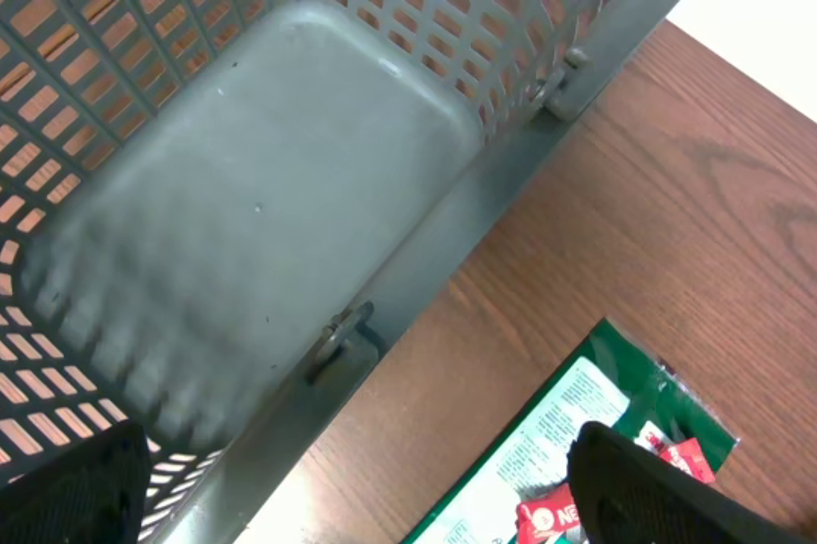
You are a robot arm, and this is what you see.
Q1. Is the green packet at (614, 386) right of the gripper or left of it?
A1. right

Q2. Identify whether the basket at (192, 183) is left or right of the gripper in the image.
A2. left

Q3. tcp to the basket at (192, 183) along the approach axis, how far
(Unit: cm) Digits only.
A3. 34.0

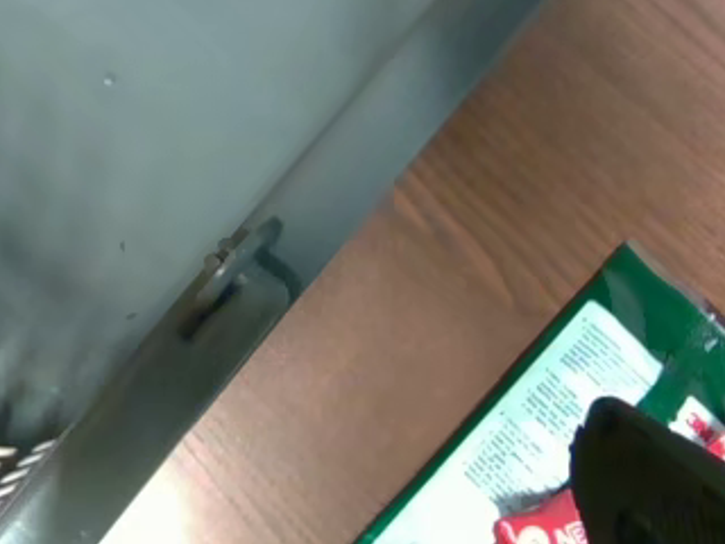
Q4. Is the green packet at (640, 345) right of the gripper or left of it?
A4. right

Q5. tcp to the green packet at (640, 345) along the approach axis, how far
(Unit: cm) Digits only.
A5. 24.8

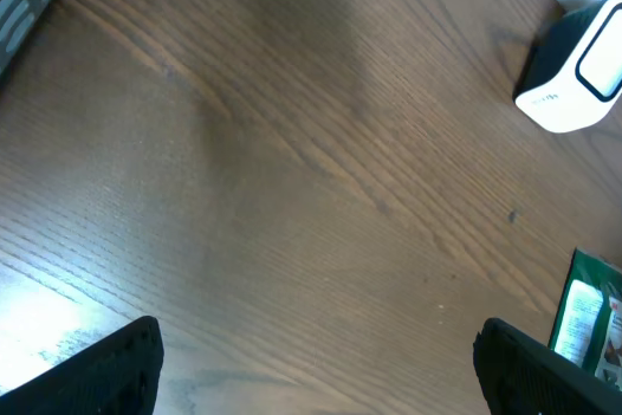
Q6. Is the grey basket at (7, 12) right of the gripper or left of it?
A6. left

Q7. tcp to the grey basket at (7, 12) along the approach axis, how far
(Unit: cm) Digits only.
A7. 16.2

